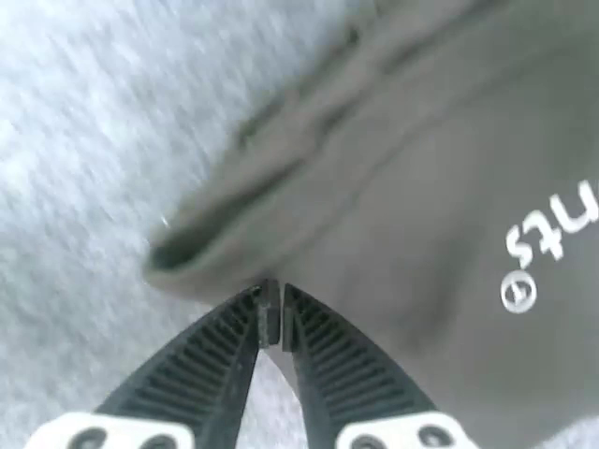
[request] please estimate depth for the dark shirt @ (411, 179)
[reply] ~14.5 cm
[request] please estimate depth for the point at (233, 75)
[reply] ~13.7 cm
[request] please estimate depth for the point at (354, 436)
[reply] ~7.4 cm
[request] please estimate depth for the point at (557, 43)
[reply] ~13.1 cm
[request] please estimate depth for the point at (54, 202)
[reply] ~15.2 cm
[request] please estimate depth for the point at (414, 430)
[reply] ~7.4 cm
